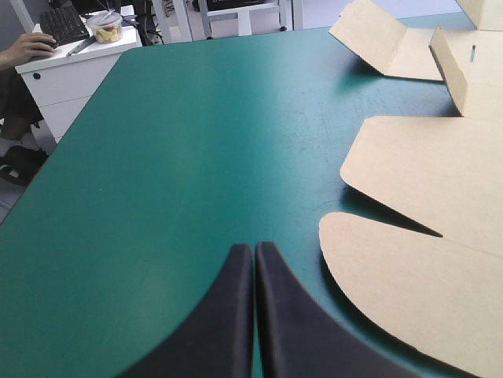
**Question:** Would you say the box at (433, 197) is left or right of the gripper?
**Answer:** right

**Question:** What's the approach-axis offset to the box at (433, 197) from the fingertips? Measure in centimeters. Just the number.
**Answer:** 22.7

